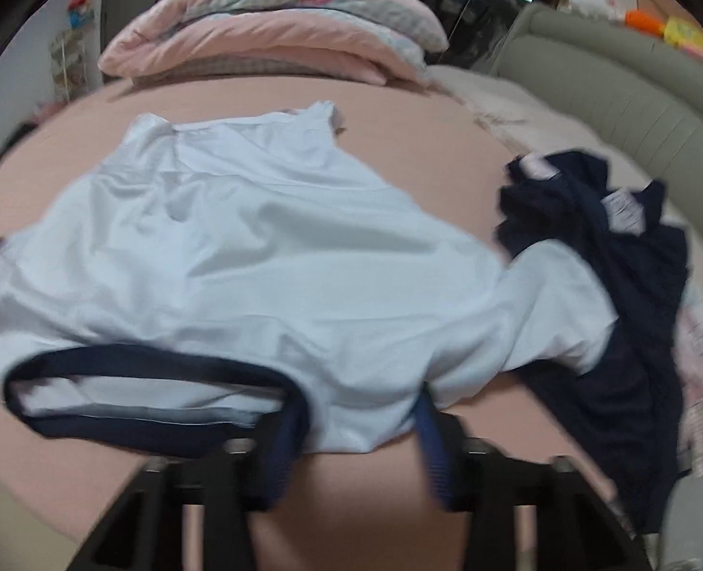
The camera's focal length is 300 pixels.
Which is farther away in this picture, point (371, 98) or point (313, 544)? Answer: Point (371, 98).
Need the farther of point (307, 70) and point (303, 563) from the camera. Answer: Point (307, 70).
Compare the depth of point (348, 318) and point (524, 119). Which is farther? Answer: Point (524, 119).
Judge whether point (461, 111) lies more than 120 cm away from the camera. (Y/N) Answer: N.
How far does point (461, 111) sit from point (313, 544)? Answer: 76.7 cm.
